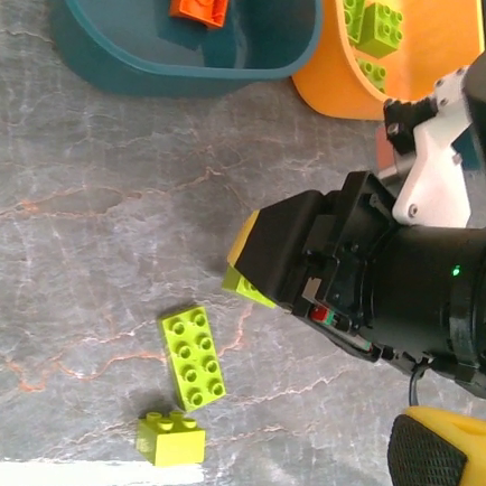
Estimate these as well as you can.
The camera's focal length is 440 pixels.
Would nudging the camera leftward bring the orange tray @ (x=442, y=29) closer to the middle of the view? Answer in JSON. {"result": "no"}
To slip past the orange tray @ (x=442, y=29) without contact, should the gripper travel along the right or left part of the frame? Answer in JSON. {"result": "left"}
